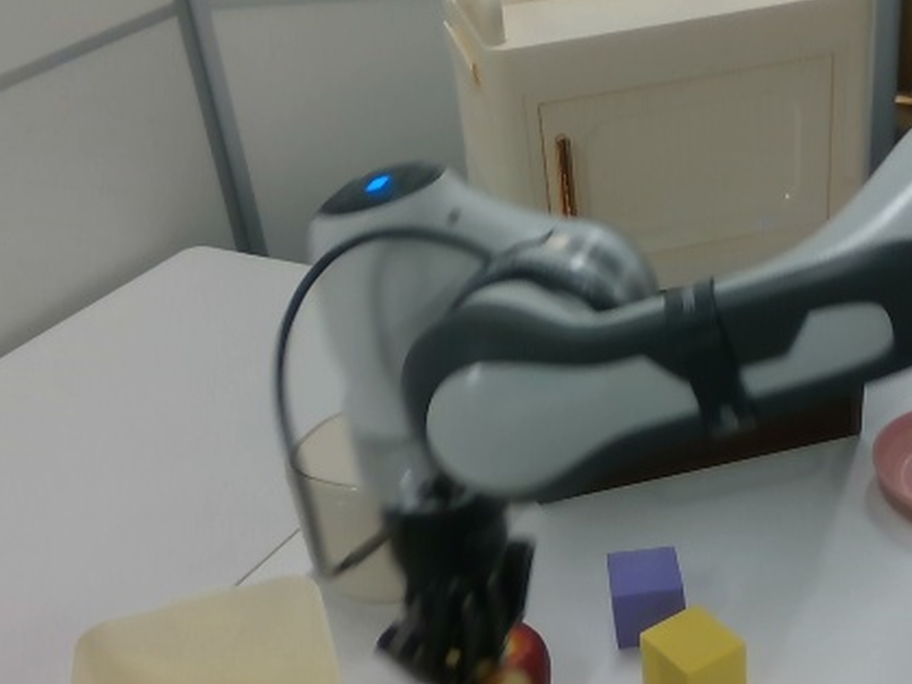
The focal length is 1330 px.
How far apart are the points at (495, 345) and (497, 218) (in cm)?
10.9
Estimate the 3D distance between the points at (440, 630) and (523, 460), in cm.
23.2
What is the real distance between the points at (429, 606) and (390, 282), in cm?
20.9
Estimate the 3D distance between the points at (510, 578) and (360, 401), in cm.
19.1
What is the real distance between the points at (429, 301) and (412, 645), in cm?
21.4
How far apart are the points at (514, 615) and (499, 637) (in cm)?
1.9
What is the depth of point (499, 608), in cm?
82.4
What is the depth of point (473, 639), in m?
0.806
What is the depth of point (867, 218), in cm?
55.9
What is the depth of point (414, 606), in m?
0.781
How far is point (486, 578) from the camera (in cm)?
80.7
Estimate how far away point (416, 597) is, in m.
0.777
